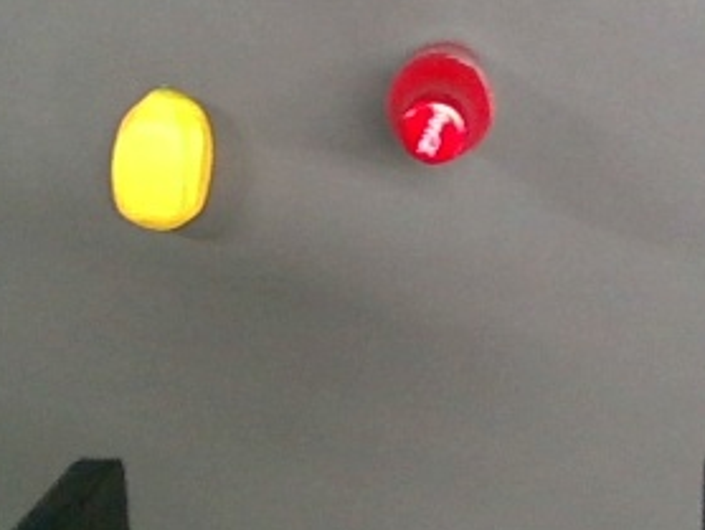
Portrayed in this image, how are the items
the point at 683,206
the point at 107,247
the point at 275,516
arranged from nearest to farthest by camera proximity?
1. the point at 683,206
2. the point at 107,247
3. the point at 275,516

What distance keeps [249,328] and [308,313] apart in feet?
0.121

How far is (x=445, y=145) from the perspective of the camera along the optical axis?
38.7 centimetres

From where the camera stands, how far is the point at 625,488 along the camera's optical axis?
2.024ft

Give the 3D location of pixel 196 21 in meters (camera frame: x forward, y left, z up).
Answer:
(0.564, 0.089, 0.141)

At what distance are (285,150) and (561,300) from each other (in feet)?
0.616

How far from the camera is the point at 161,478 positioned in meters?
0.648

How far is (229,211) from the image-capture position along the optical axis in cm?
59.4

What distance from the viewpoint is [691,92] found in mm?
543

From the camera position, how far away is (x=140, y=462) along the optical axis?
64.7 centimetres

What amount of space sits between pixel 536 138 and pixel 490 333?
0.403 feet

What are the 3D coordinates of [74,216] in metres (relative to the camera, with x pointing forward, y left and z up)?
(0.605, 0.164, 0.030)

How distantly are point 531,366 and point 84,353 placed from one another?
27.3 cm

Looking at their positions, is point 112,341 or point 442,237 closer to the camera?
point 442,237

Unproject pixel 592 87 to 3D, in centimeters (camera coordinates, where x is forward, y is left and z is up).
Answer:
(54.9, -13.8, 10.2)

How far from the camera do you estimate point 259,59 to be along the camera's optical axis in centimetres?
56.6

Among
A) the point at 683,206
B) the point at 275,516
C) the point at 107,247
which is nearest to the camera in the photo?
the point at 683,206

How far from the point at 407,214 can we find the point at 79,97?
7.99 inches

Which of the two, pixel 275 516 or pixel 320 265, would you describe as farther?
pixel 275 516

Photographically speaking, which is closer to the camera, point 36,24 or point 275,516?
point 36,24

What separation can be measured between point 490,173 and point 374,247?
0.271ft

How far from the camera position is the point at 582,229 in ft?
1.881

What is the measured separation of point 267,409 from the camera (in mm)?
628
